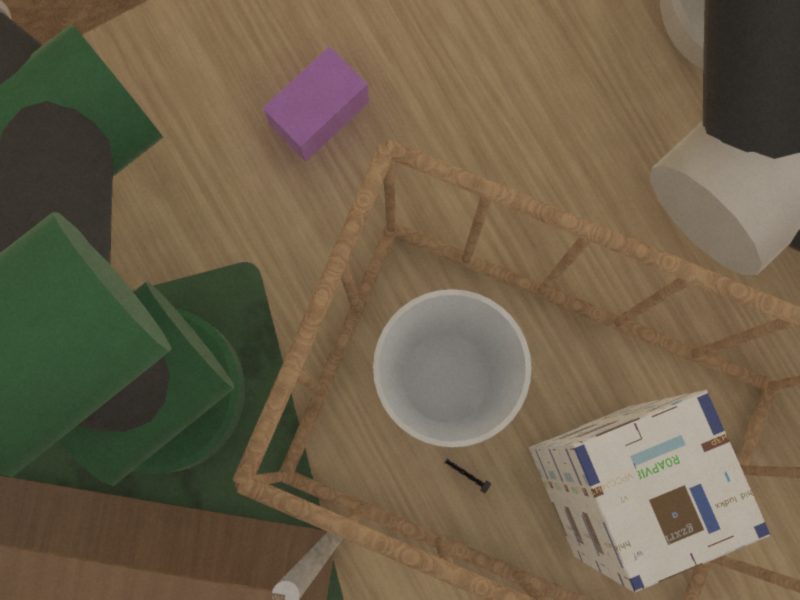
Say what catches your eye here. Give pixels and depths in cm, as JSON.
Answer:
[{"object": "box", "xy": [650, 490], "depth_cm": 51.9}, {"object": "bolt", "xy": [471, 477], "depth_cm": 69.6}]

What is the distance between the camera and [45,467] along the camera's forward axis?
0.703 metres

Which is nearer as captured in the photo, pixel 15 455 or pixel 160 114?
pixel 15 455

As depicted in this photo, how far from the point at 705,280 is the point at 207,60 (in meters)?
0.376

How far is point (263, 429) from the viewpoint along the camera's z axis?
1.661ft

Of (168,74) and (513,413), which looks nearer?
(513,413)

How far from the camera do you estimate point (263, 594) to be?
38.7 centimetres

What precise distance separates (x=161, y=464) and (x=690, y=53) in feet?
1.367

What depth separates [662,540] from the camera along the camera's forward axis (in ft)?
1.692

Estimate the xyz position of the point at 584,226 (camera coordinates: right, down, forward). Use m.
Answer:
(0.084, -0.033, 0.518)

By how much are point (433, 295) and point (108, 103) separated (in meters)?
0.198

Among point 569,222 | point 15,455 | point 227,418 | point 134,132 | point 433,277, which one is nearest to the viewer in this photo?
point 15,455

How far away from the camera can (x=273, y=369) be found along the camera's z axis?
711 mm

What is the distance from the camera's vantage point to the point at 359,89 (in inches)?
27.56

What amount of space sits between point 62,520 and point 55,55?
11.12 inches

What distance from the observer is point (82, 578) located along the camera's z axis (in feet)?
1.272

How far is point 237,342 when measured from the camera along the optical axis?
0.713 m

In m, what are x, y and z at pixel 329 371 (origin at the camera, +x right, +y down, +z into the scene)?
(-0.043, 0.044, 0.701)
